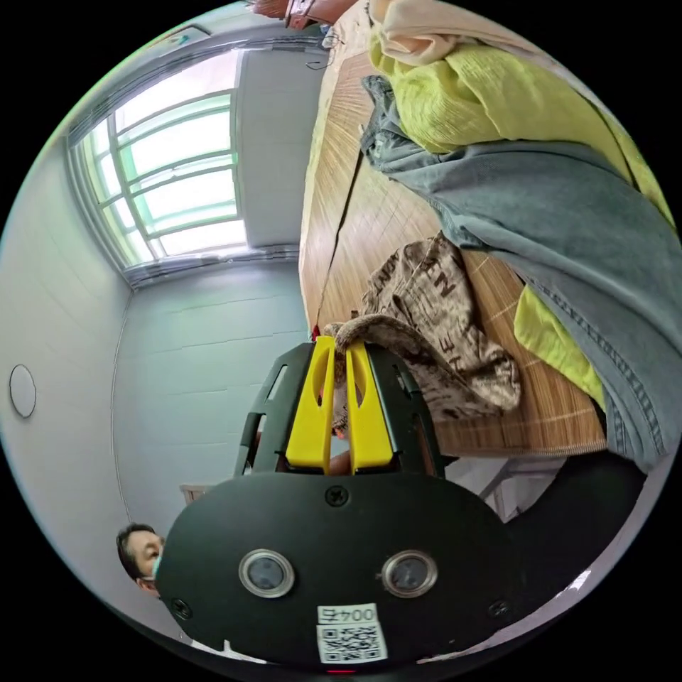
### please estimate depth for the surface at (300, 337)
Reply in plain English.
The surface at (300, 337) is at a depth of 2069 mm.

### Please determine how far apart the surface at (188, 264) and the surface at (445, 289) are. Reply in plain English.
Taking depth into account, the surface at (188, 264) and the surface at (445, 289) are 2738 mm apart.

### Work out how far the surface at (268, 342) is from the camera's viewpoint. Reply in plain English.
The range from the camera to the surface at (268, 342) is 1956 mm.

### I need to know if the surface at (317, 465) is closer than 100 mm to the camera.
yes

### In this photo, does the surface at (393, 201) lie less than 800 mm from the point the shot was taken from?
yes

### Quick one: depth of the surface at (445, 289)? Reply in plain English.
The surface at (445, 289) lies at roughly 244 mm from the camera.

### From where this photo was taken, how far away is the surface at (450, 445)? Reply in plain English.
The camera depth at the surface at (450, 445) is 284 mm.

